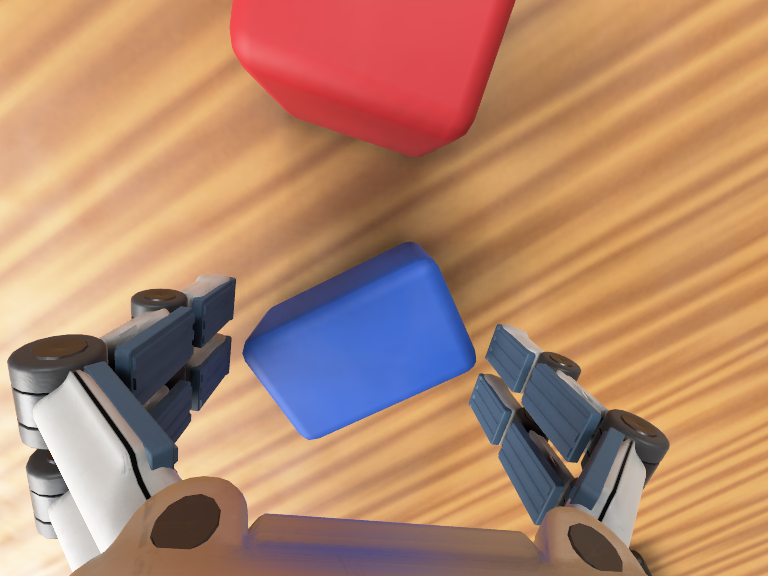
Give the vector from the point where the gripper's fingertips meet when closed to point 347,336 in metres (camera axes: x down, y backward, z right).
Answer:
(-0.008, 0.017, -0.006)

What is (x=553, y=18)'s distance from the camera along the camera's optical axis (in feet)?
0.463

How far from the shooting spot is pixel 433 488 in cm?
23.0

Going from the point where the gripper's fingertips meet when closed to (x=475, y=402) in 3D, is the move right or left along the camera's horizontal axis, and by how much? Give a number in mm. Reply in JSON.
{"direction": "right", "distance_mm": 55}

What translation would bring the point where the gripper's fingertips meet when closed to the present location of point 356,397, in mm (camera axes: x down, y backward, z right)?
(22, 7, -3)

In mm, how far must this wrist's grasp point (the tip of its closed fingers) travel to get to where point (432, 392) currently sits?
81

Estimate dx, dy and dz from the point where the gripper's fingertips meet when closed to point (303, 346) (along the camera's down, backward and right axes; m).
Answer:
(-0.003, 0.017, -0.025)

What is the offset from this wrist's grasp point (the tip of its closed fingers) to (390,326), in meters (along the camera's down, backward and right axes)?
(-0.012, 0.017, 0.012)

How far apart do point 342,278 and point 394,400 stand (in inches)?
2.49

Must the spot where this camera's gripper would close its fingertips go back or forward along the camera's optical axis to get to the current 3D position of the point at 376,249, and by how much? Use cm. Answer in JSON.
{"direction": "forward", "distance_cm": 2.3}

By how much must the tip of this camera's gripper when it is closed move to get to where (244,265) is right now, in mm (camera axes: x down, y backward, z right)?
(-40, -20, -67)

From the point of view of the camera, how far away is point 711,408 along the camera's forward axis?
0.742 ft

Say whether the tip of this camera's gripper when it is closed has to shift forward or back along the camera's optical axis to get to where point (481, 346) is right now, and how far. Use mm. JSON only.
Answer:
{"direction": "forward", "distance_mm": 48}

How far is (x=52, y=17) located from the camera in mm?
128

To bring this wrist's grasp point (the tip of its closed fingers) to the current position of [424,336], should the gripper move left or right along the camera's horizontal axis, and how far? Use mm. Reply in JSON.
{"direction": "right", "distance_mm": 27}

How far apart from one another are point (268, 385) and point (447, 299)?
0.087m

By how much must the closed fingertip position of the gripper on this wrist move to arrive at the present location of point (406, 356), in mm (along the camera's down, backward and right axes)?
(2, 11, 19)

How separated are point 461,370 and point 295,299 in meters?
0.089

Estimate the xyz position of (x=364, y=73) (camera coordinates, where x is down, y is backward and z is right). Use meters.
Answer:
(-0.057, -0.081, -0.005)

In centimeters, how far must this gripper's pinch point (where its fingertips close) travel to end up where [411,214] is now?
7.4
